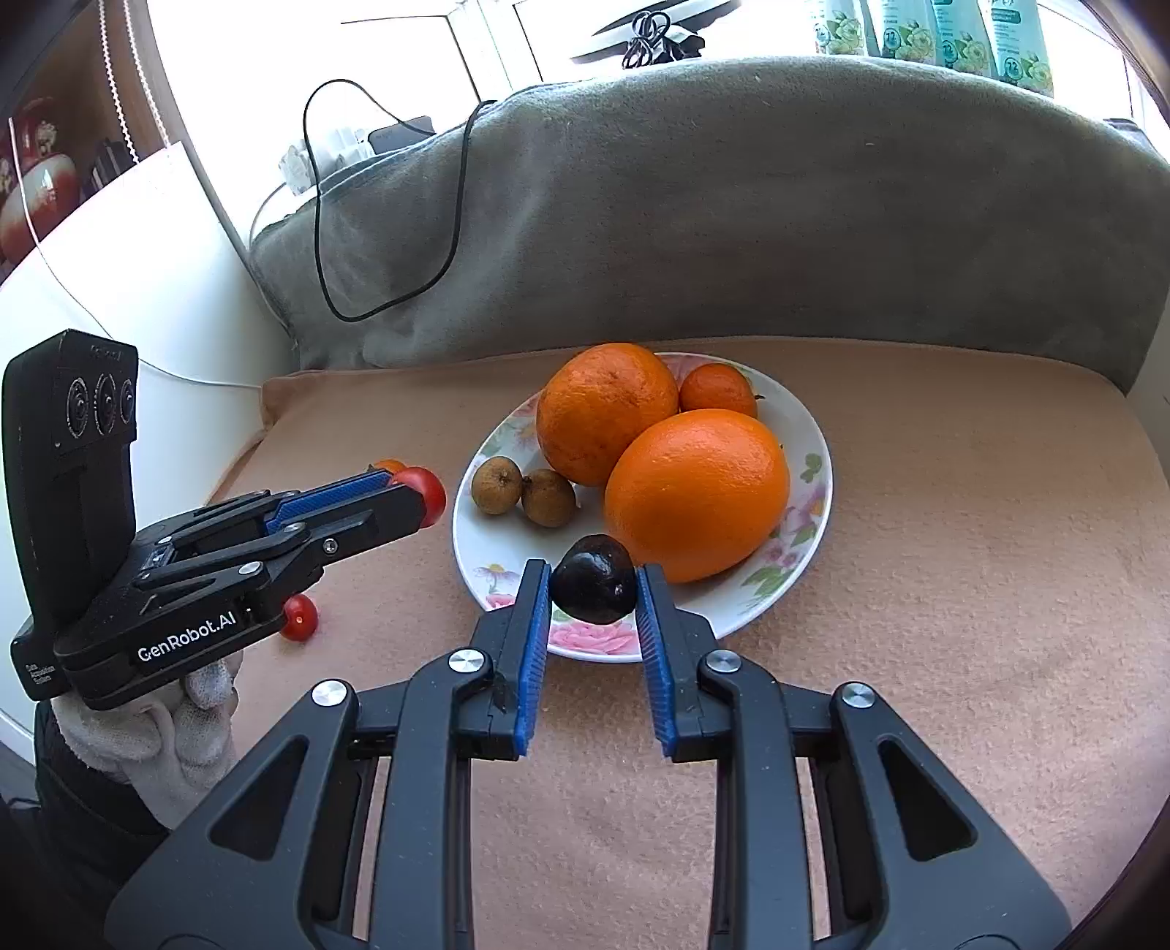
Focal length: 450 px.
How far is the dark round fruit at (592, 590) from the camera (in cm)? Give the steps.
Actual size ~ 2.3 cm
Edges: (573, 617), (624, 548)
Size in pixels = sqrt((624 - 573)**2 + (617 - 548)**2) = 86 px
Depth = focal length * actual size / size in pixels = 450 * 2.3 / 86 = 12.0 cm
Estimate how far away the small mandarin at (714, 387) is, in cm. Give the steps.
Actual size ~ 3.5 cm
Edges: (680, 385), (753, 391)
Size in pixels = sqrt((753 - 680)**2 + (391 - 385)**2) = 73 px
Depth = focal length * actual size / size in pixels = 450 * 3.5 / 73 = 21.6 cm
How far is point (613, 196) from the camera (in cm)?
21.3
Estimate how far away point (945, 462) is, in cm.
17.9
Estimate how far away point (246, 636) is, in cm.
8.6
